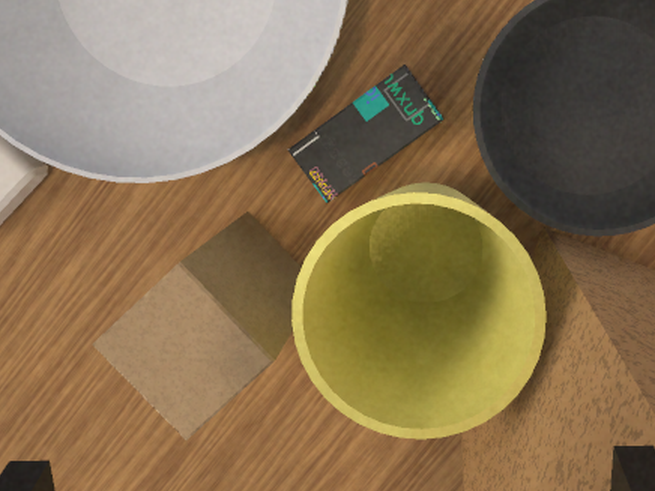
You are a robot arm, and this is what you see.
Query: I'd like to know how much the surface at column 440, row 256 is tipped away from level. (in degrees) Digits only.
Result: 0
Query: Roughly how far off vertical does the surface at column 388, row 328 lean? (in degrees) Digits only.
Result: 7
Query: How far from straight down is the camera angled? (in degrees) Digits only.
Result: 15
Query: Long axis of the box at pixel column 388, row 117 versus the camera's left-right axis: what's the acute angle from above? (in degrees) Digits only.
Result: 37
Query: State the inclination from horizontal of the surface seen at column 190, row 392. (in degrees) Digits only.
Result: 0
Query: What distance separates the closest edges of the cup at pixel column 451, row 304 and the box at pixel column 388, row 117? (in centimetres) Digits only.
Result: 1
